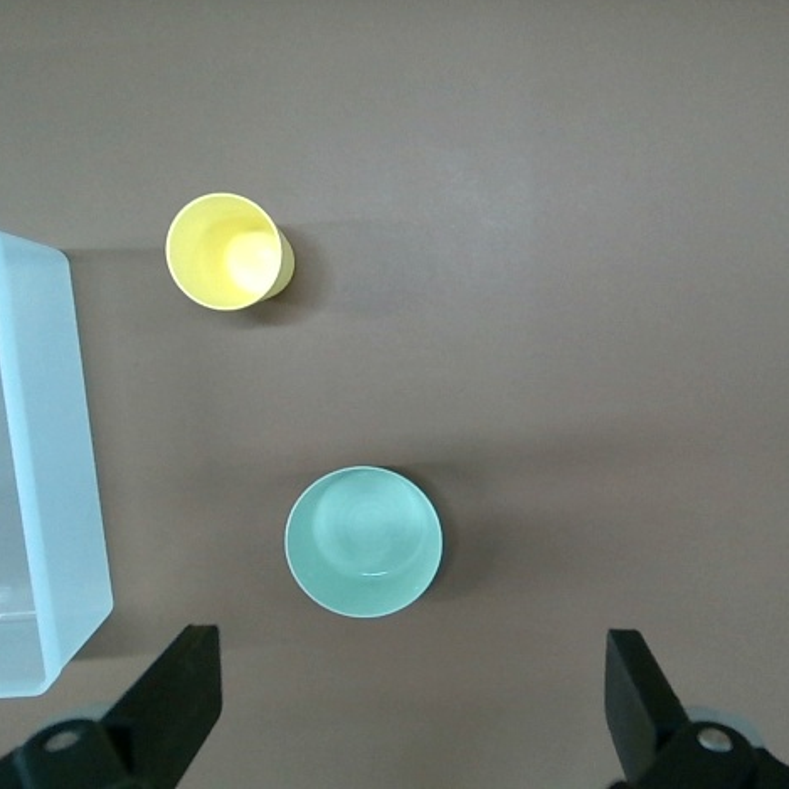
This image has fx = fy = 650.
> Suppose the cup and a cup placed at the exact middle of the image trade positions. Which way does the cup travel, left or right?
left
> Tapping the cup on its left edge sends it which way, toward the centre or away from the centre of the image?
toward the centre
